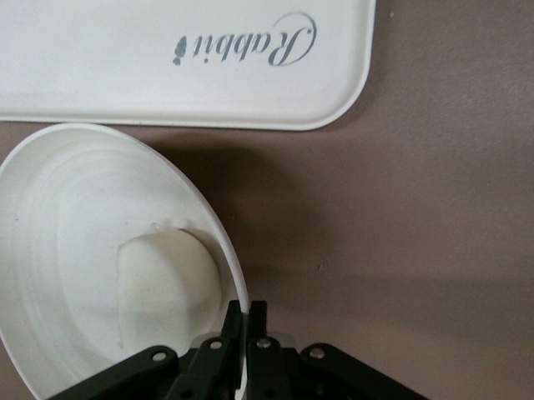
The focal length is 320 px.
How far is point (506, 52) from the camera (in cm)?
15.6
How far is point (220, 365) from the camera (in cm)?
10.4
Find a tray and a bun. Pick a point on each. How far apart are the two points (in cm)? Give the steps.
Tray: at (125, 75), depth ≈ 20.9 cm
Bun: at (168, 283), depth ≈ 15.4 cm
Difference in the image plane ≈ 13.0 cm
Depth difference = 20.9 − 15.4 = 5.5 cm
Distance = √(difference in the image plane² + depth difference²) = √(13.0² + 5.5²) = 14.1 cm
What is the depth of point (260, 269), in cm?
21.5
